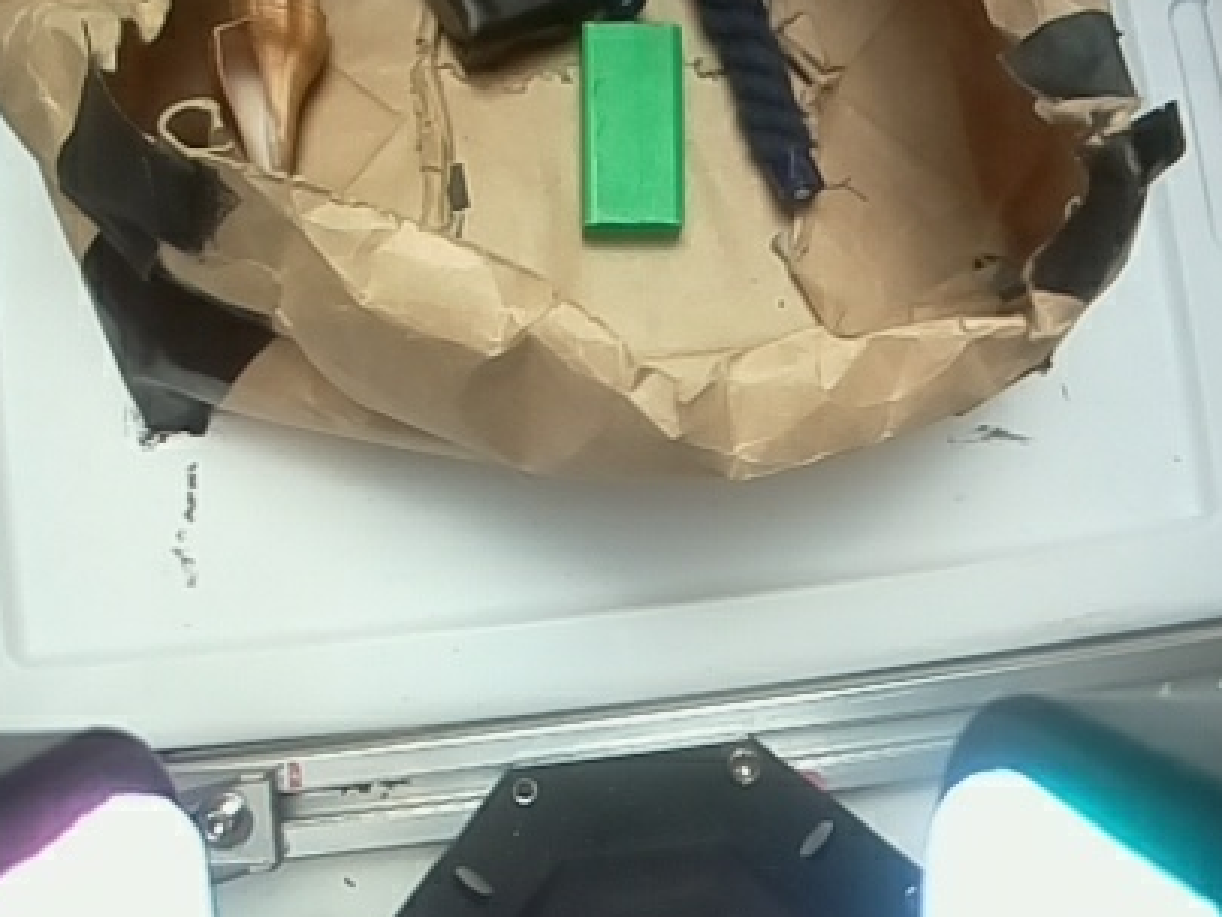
Q: Determine whether the green block is wider than 0.07 metres. Return a boolean.
A: False
Q: Range to the brown paper nest?
A: 0.185 metres.
Q: What's the real length of the green block, longest dimension?
A: 0.063 metres.
Q: How far does the green block lie from the point of view of this shot?
A: 0.285 metres.
